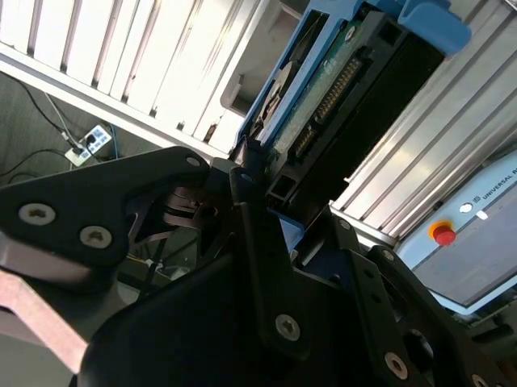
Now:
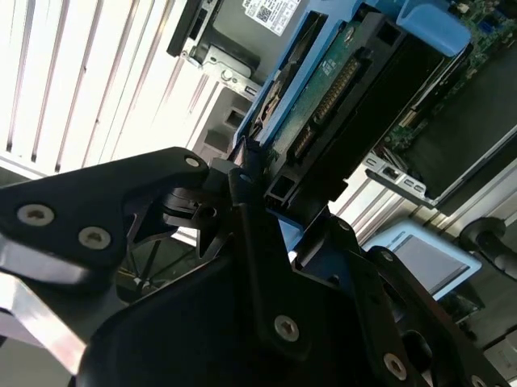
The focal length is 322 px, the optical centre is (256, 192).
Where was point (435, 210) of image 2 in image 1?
out of view
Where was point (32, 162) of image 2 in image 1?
[29, 57]
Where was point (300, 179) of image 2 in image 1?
moved
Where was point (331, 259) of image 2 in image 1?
on the gripper
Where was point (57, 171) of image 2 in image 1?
[64, 72]
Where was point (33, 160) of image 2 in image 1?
[31, 55]
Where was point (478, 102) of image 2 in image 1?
out of view
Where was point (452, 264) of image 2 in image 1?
out of view
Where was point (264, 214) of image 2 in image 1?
on the gripper
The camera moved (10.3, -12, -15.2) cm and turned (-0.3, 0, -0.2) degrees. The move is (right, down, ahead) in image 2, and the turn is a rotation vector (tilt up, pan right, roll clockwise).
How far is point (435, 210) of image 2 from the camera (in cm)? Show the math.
In image 1: out of view, so can't triangulate
Depth by eye ≈ 58.8 cm
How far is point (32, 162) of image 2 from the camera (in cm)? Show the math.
In image 1: (29, 57)
Lens distortion: small
With the camera's turn undone = (29, 57) rotated by (0.3, 0, 0.2) degrees = (29, 54)
Shift in y = 54 - 162 = -108 px
Pixels from centre = 54 - 192 = -138 px
Depth = (focal length * move down - pixels from centre * move ahead) / shift = (322 * (-12) - (-138) * (-15.2)) / (-108) = (-3864 - 2097.6) / (-108) = -5961.6 / (-108) = 55.2 cm
